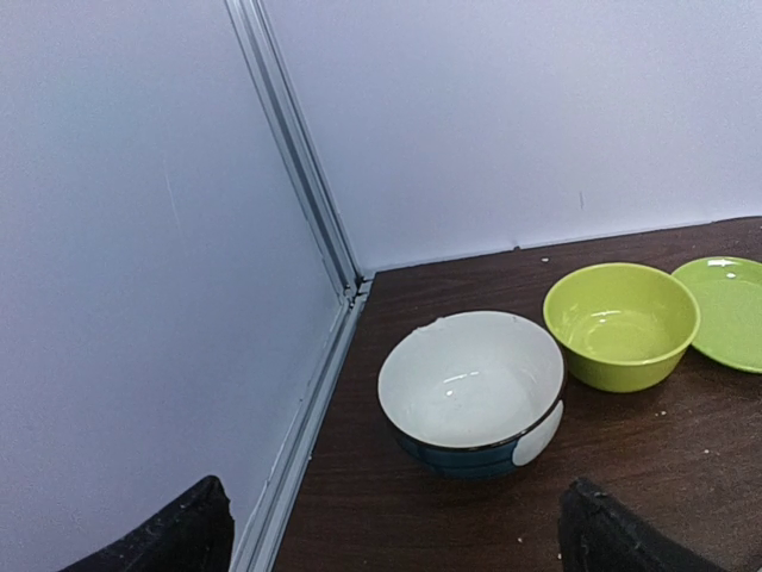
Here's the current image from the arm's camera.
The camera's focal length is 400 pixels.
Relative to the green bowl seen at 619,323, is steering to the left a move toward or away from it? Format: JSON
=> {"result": "away from"}
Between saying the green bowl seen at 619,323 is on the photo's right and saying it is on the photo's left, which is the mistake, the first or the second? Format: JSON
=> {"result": "the second"}
